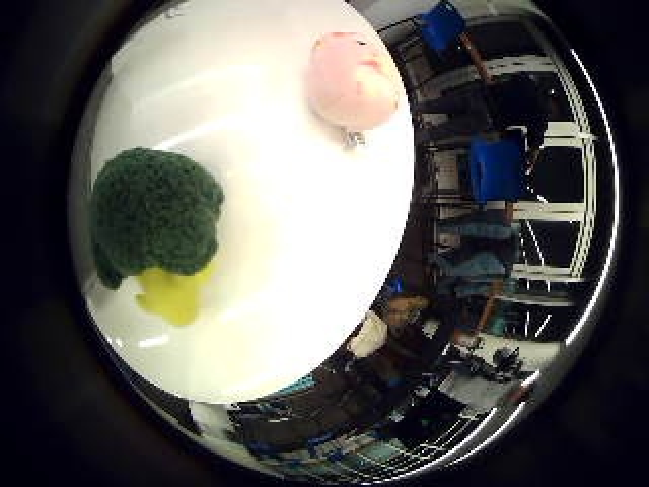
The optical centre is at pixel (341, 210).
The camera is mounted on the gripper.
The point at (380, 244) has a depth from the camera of 251 millimetres.
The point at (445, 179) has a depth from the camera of 2061 millimetres.
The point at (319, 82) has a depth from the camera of 124 millimetres.
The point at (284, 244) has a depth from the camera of 159 millimetres.
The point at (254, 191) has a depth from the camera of 139 millimetres.
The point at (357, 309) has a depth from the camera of 227 millimetres.
